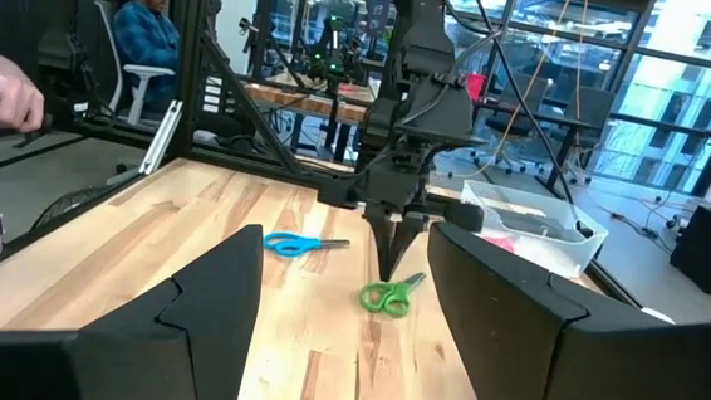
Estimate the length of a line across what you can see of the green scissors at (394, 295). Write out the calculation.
True size ≈ 3.8 cm
Opposite edges: (392, 284), (399, 316)
Apparent size = √((399 - 392)² + (316 - 284)²) = 33 px
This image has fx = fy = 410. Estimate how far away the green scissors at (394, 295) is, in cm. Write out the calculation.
Distance = focal length · true size / apparent size = 410 · 3.8 / 33 = 47.2 cm
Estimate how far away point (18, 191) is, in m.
2.178
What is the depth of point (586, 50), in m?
3.790
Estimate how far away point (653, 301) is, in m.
2.444
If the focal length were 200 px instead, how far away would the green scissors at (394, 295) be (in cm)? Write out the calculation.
Distance = focal length · true size / apparent size = 200 · 3.8 / 33 = 23.0 cm
